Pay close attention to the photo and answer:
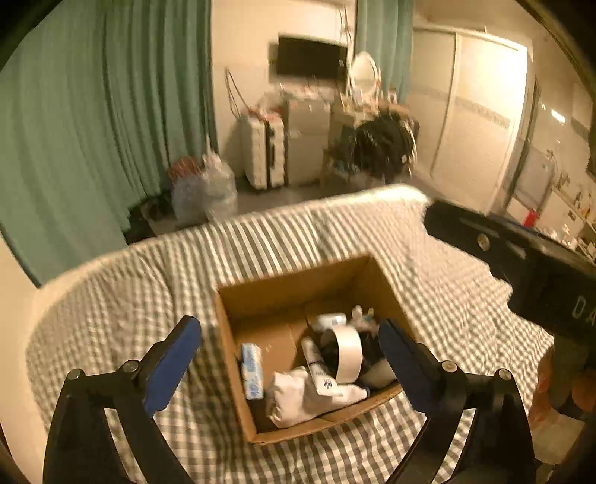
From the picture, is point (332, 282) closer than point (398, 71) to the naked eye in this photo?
Yes

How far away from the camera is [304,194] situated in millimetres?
1911

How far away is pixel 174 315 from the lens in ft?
1.01

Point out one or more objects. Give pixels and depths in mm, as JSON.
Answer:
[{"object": "pale blue packet", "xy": [251, 367], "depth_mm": 248}, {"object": "white cloth", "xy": [294, 395], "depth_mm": 223}, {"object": "open cardboard box", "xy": [291, 287], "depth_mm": 311}]

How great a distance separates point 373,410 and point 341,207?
1.422 feet

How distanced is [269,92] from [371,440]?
2.24 metres

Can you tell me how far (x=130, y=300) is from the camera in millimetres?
300

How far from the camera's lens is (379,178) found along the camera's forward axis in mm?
1327

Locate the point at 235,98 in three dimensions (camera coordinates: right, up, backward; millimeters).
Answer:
(-470, 1362, -1609)

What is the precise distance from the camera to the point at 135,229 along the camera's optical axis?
1438 millimetres

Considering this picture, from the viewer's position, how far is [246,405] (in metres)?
0.22

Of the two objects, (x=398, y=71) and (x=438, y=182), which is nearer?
(x=398, y=71)

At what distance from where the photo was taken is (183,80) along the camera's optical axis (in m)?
1.32

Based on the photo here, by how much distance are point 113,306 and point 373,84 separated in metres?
2.64

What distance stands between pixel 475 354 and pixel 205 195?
171.9 cm

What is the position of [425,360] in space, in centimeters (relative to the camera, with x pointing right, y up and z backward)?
(5.2, -4.1, -7.0)

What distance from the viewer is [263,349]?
30.9 cm

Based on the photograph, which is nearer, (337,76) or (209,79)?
(209,79)
